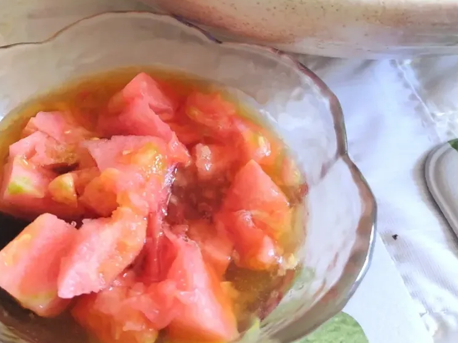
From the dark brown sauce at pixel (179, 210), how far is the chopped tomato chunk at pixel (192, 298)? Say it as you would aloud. Thirty-three millimetres.
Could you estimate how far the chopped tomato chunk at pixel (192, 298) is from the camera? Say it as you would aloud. Two hundred two millimetres.
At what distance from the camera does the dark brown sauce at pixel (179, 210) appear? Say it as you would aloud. Two hundred thirty-one millimetres.
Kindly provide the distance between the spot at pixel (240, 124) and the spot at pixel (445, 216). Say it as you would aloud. Sixty-six millimetres.
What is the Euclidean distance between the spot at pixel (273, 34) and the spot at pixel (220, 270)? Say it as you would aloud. Seventy-five millimetres.
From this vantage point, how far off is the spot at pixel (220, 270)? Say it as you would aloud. Two hundred eighteen millimetres.
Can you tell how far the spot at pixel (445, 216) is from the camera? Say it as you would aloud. Two hundred fifty-two millimetres.
